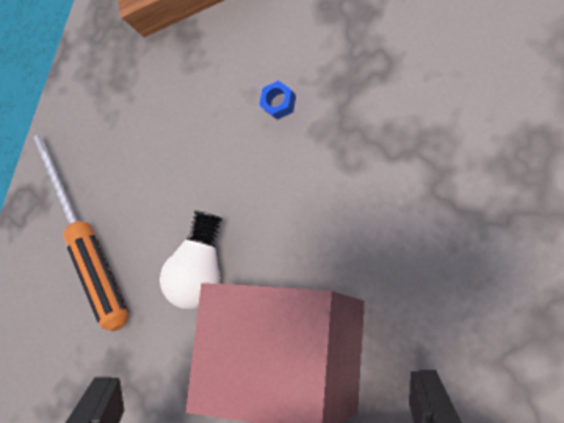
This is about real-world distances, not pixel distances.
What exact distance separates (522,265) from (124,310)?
153mm

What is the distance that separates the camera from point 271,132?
23.8 cm

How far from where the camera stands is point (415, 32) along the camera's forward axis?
0.225 metres

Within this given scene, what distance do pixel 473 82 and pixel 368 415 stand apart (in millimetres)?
127

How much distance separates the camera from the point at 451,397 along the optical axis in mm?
193

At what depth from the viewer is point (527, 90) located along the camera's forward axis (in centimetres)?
20.5

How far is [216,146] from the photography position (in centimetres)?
24.5

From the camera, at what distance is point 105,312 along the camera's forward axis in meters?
0.232

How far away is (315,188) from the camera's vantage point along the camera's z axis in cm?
22.6

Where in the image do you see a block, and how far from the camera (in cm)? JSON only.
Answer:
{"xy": [276, 356], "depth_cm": 17.0}

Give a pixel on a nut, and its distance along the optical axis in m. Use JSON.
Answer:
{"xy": [274, 91], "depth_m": 0.237}

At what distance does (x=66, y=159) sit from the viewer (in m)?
0.272

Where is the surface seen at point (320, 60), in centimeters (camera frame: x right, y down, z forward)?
(1.6, -6.2, 23.7)

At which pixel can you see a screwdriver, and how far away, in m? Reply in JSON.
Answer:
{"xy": [88, 257], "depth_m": 0.241}

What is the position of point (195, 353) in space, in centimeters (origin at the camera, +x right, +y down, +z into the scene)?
(-2.7, 4.4, 17.9)

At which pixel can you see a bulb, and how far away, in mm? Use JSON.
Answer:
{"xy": [193, 263], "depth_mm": 215}
